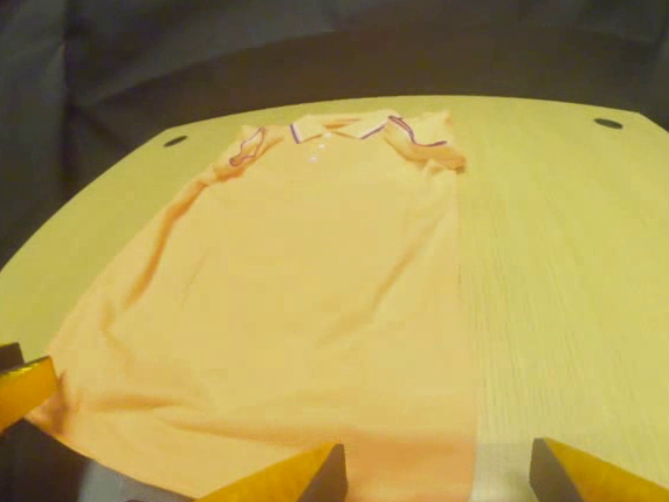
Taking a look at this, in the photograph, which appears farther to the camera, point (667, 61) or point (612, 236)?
point (667, 61)

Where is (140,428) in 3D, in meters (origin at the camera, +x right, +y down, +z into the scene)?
(-0.131, 0.115, 0.188)

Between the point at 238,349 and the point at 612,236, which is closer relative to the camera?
the point at 238,349

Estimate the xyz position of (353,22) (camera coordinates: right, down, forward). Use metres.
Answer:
(-0.002, -0.508, 0.612)

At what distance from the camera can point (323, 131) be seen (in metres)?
0.558

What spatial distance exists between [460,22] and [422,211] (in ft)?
1.745

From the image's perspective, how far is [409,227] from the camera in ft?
1.026

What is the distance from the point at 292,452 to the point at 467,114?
61.0 cm

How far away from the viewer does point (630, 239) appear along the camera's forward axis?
0.248m

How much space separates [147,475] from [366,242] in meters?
0.250

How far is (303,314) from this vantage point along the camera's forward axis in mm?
250

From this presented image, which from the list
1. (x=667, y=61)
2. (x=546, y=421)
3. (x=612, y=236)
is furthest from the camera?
(x=667, y=61)

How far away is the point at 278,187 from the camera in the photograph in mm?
414

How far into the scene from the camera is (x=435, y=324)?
0.221 meters

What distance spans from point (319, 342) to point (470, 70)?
0.680 m

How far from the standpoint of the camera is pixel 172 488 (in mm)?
152

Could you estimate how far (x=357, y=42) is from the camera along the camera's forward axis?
0.645 metres

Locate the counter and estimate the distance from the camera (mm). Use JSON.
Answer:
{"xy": [646, 284], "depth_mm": 204}
